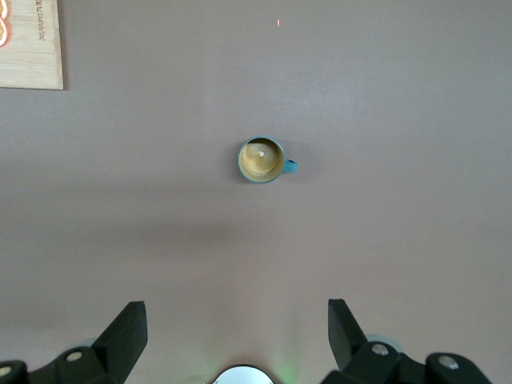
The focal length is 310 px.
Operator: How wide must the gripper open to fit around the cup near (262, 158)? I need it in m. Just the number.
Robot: 0.092
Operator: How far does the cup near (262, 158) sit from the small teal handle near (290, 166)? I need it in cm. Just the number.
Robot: 6.0
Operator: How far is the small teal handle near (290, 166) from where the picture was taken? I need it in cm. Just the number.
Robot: 62.0
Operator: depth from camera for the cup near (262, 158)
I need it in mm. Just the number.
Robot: 627
